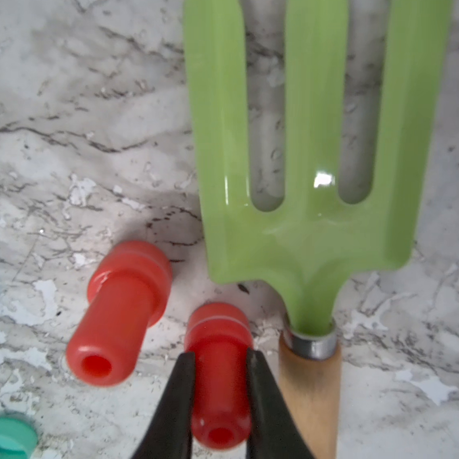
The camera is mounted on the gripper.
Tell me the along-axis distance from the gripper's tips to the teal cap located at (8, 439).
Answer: 0.7 centimeters
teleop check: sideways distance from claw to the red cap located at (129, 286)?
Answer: Left: 2.6 centimeters
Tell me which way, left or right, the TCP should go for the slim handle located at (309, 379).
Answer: Right
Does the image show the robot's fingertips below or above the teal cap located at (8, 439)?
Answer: Above
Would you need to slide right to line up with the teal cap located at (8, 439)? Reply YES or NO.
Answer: NO
